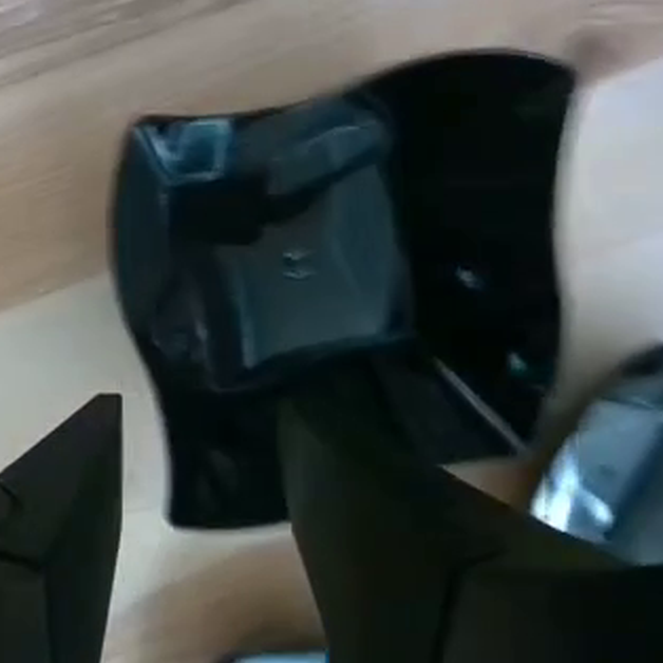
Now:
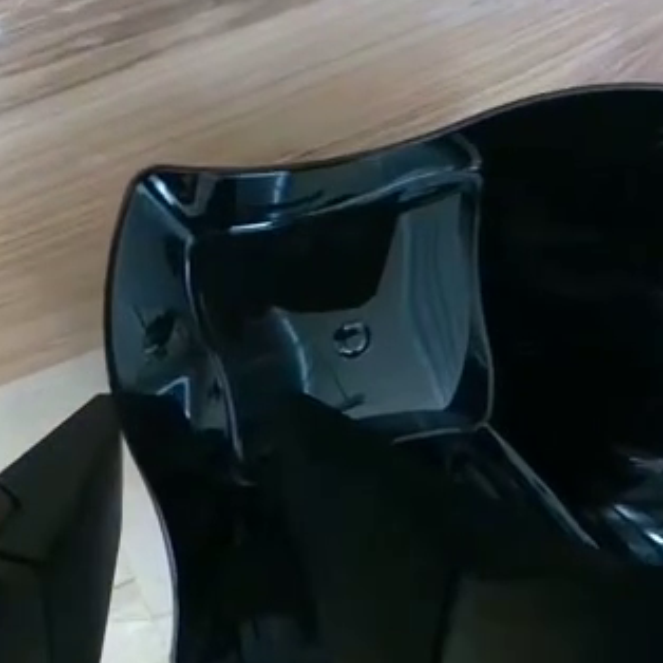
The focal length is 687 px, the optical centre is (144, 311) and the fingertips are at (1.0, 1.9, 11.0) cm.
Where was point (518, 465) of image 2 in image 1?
[438, 369]
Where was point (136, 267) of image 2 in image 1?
[134, 204]
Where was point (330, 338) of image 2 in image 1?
[283, 264]
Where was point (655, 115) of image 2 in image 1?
[505, 76]
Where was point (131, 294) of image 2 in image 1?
[131, 227]
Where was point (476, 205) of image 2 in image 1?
[390, 154]
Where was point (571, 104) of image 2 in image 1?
[445, 67]
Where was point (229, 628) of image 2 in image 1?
[211, 483]
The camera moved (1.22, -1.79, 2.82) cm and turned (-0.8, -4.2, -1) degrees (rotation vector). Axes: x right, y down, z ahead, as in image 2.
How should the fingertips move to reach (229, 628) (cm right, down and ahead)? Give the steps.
Same point in image 1: (211, 483)
Lens distortion: small
Corrected for the turn = (211, 483) rotated by (0.8, 4.2, 1) degrees = (259, 476)
Disparity in y = 476 - 628 = -152 px
Pixels from centre = 476 - 311 = 165 px
Depth = (focal length * move down - pixels from centre * move ahead) / disparity = (687 * (-1.79) - 165 * 2.82) / (-152) = (-1229.73 - 465.3) / (-152) = -1695.03 / (-152) = 11.2 cm
Right of the camera = (x - centre x) * depth / focal length = (229 - 144) * 11.2 / 687 = 1.4 cm
Down from the camera = (y - centre y) * depth / focal length = (628 - 311) * 11.2 / 687 = 5.2 cm
Offset = (right, down, depth) - fingertips = (1.4, 5.2, 11.2) - (1.0, 1.9, 11.0) = (0.4, 3.3, 0.2) cm
Between the fingers? no
